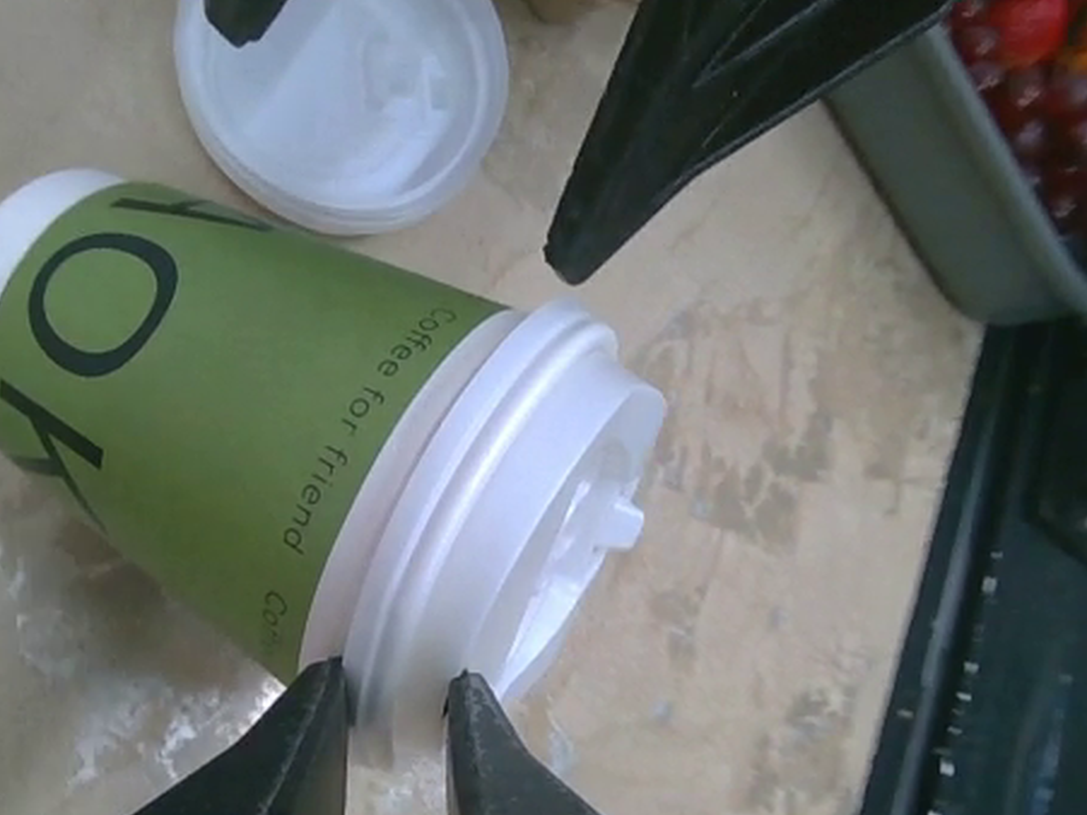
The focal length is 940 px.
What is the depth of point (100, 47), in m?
0.26
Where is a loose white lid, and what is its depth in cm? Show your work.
Pixel: (350, 78)
Edges: (181, 90), (507, 90)
Span in pixels = 507 − 181 = 326 px
Actual span ≈ 9.7 cm
Depth = focal length × actual span / span in pixels = 940 × 9.7 / 326 = 28.0 cm
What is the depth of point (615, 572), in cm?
32.5
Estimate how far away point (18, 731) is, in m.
0.23
